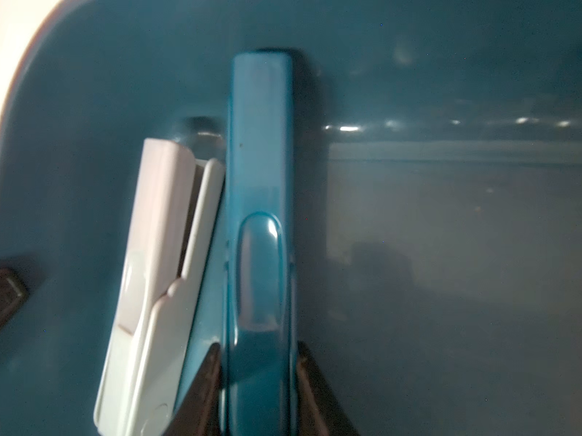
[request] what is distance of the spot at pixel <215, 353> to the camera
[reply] 8.3 cm.
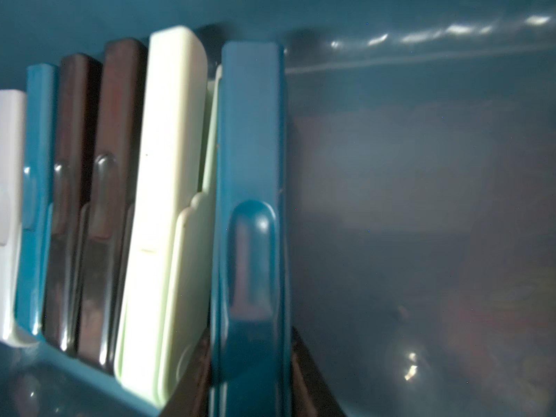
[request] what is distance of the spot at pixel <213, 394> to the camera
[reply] 7.0 cm.
